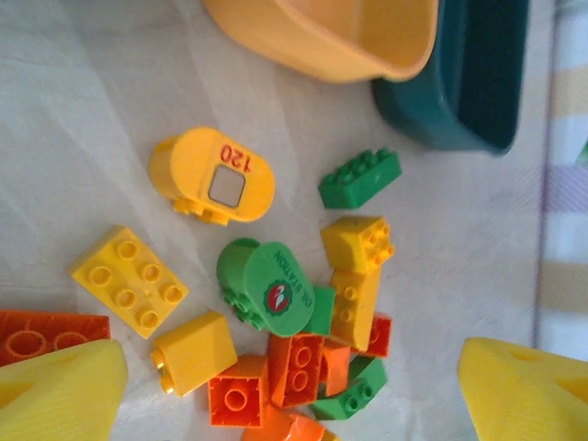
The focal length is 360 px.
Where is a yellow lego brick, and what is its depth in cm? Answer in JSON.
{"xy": [188, 356], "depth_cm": 19.6}
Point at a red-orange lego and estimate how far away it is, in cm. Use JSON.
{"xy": [31, 334], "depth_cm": 14.7}
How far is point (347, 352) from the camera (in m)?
0.25
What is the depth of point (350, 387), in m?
0.25
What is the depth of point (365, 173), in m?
0.26
